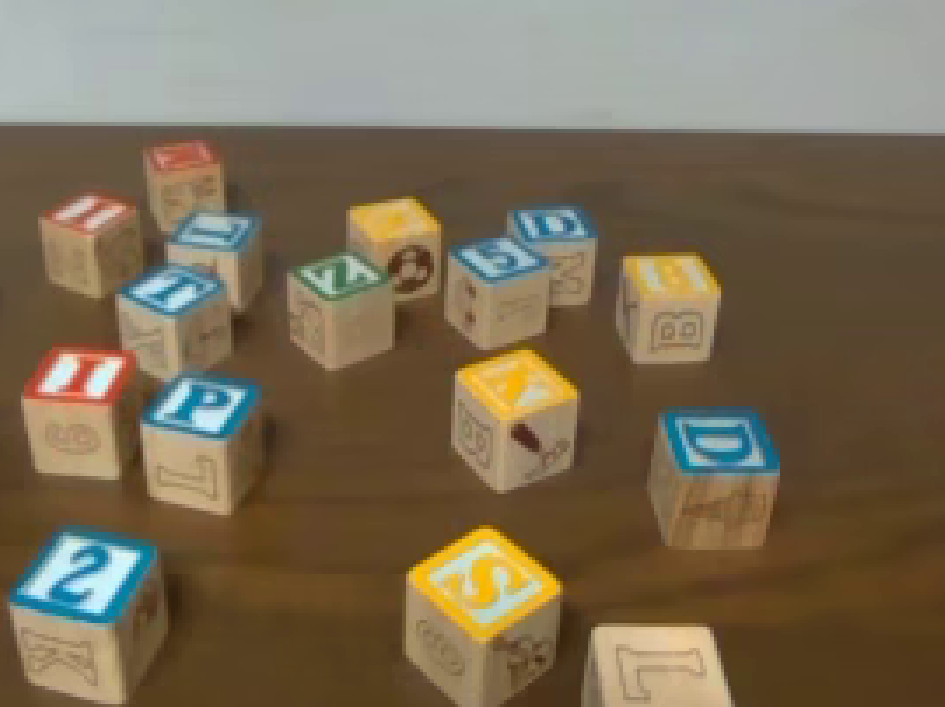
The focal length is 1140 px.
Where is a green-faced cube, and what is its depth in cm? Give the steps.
Pixel: (337, 288)
Edges: (338, 253), (347, 361)
Size in pixels = √((347 - 338)² + (361 - 253)²) = 108 px
True size ≈ 4.0 cm
Depth = focal length · true size / size in pixels = 1140 · 4.0 / 108 = 42.2 cm
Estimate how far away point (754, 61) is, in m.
0.597
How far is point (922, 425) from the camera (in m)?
0.390
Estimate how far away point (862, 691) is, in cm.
29.4
